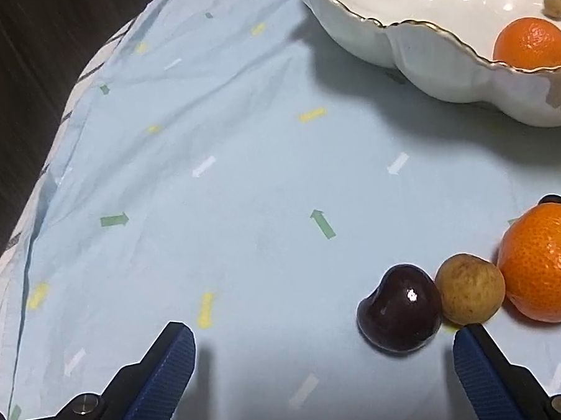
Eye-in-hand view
<question>How far into the scene is the dark cherry at <398, 317>, counting from the camera? No need to be exact.</question>
<answer>12 centimeters</answer>
<question>Is the width of the dark cherry at <398, 317> above 5.1 centimeters? (Y/N)</question>
<answer>N</answer>
